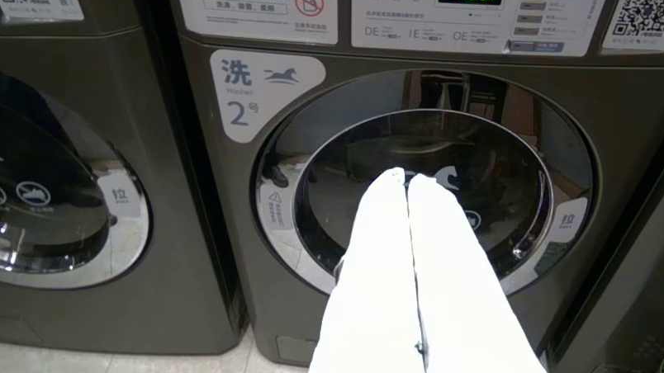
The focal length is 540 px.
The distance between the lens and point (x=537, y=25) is 24.6 in.
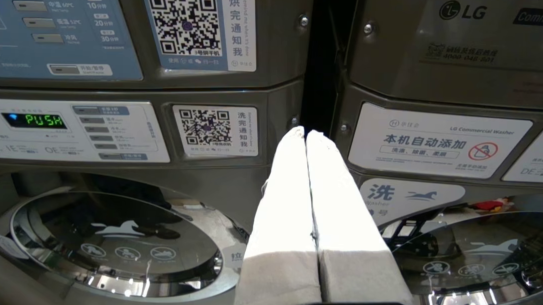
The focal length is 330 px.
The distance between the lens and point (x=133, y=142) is 16.7 in.
